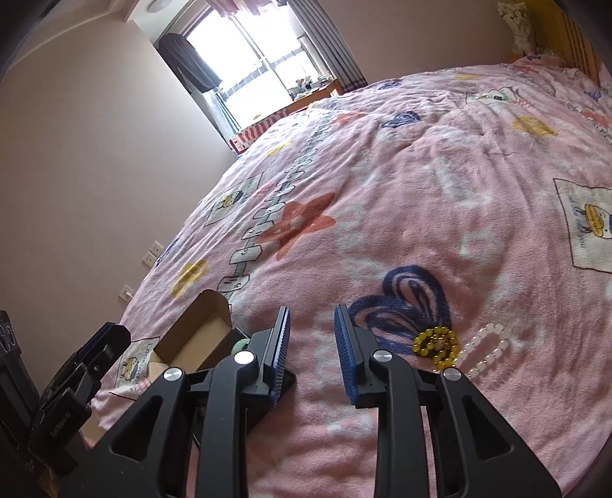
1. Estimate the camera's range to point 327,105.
1001 mm
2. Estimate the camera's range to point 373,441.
157 mm
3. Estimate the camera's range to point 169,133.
1449 mm
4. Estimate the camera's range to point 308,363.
249 mm
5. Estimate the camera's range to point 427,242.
265 mm
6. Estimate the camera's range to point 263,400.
65 mm
